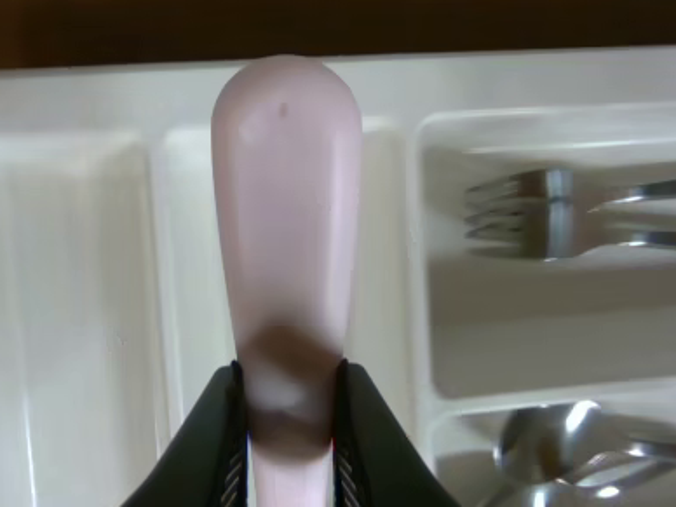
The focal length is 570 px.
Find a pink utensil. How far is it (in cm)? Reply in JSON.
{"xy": [284, 112], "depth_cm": 7.7}
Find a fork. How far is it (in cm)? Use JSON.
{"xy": [535, 216], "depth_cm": 22.8}
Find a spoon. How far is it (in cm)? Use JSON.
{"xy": [560, 436], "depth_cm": 22.7}
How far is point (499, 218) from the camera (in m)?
0.228
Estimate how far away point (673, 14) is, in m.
0.241
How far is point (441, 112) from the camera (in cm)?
18.5
